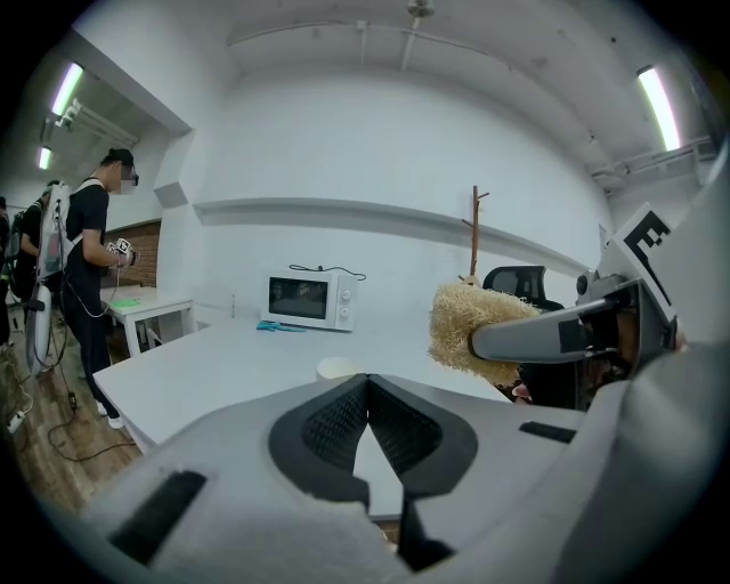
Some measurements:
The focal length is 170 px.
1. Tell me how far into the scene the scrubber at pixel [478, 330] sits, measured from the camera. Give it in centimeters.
10.9
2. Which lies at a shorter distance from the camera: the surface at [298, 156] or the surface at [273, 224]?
surface at [298, 156]
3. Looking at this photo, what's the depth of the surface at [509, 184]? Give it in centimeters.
103.0
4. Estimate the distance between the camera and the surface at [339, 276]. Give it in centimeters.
69.2
